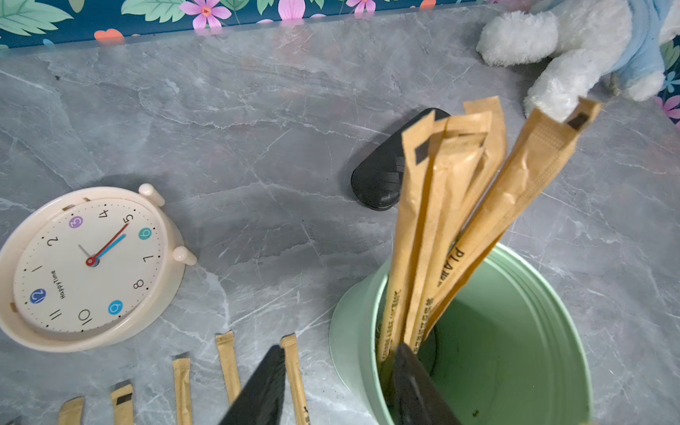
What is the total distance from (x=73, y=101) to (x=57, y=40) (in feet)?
0.349

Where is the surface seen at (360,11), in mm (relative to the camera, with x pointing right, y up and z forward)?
(35, 317, 442)

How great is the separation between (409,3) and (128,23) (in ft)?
1.408

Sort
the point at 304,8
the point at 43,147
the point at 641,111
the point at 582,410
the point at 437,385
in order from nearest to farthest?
the point at 582,410 → the point at 437,385 → the point at 43,147 → the point at 304,8 → the point at 641,111

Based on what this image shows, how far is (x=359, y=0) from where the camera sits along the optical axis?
426 millimetres

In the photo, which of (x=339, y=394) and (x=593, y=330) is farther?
(x=593, y=330)

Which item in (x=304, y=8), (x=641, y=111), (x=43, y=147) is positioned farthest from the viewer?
(x=641, y=111)

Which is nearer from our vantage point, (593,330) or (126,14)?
(593,330)

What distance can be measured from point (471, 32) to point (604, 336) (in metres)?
0.449

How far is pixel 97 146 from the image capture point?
0.292 metres

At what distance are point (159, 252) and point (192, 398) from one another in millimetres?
117

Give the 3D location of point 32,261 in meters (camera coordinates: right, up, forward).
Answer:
(-0.249, -0.037, 0.221)

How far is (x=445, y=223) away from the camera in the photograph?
0.088 metres

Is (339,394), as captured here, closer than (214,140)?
Yes

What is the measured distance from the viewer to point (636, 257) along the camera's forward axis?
1.094 ft

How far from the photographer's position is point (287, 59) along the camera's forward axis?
372 mm

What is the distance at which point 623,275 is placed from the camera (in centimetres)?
32.2

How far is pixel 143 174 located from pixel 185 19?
0.228m

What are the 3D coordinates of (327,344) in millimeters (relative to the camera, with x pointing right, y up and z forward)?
(-12, -115, 254)

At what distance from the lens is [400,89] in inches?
14.96

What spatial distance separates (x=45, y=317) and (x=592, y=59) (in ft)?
2.121

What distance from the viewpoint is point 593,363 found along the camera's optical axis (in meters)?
0.281

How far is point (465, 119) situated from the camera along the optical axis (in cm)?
7.9
